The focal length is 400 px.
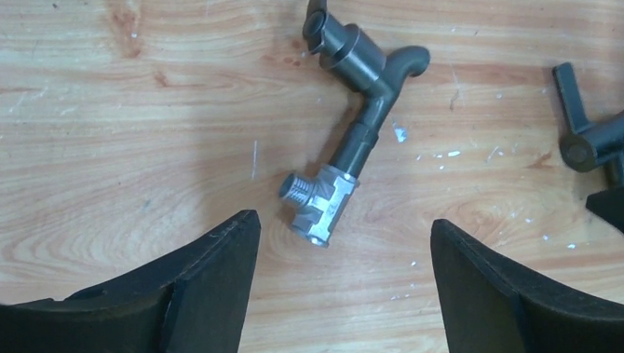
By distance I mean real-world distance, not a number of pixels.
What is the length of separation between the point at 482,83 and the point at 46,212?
27.3cm

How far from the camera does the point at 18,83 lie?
0.698 feet

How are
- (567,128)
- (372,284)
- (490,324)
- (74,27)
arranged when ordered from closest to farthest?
(490,324) → (74,27) → (372,284) → (567,128)

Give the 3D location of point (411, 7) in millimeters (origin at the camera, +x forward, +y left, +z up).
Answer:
(255, -65, 109)

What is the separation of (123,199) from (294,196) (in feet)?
0.302

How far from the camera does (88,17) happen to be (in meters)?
0.218

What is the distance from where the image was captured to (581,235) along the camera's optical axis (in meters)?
0.291

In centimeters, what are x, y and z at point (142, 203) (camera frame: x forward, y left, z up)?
(22.7, 9.2, -1.5)

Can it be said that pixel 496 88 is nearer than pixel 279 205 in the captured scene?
No

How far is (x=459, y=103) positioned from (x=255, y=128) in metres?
0.137

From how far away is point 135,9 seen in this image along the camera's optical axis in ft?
0.730

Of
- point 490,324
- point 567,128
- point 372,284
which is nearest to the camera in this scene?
point 490,324

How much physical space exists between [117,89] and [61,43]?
3.4cm

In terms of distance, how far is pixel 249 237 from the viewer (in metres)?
0.141

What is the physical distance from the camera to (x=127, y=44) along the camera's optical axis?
222 millimetres

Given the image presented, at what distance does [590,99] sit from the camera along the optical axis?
0.289 metres

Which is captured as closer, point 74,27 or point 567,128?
point 74,27

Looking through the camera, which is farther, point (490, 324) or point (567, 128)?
point (567, 128)

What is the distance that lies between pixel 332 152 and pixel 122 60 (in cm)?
12.6

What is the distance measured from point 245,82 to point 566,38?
0.238m

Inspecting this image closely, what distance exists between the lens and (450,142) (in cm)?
26.5

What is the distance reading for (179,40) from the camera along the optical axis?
0.228m

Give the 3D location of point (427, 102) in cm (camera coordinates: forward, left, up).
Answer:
(26.0, -7.6, 4.9)
